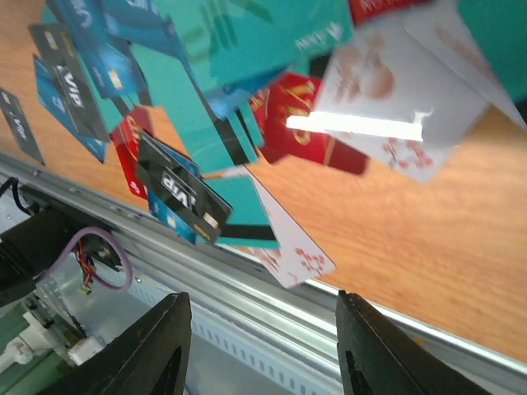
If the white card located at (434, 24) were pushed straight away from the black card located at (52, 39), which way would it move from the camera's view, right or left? Right.
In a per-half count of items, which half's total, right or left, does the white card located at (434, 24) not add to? Left.
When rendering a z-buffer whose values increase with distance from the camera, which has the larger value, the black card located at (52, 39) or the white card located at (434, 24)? The black card.
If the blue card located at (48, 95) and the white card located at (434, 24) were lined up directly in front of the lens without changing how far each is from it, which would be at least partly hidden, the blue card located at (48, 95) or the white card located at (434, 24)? The blue card.
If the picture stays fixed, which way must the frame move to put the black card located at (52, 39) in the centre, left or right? Left.
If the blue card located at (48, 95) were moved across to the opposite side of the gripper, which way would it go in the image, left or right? Right.
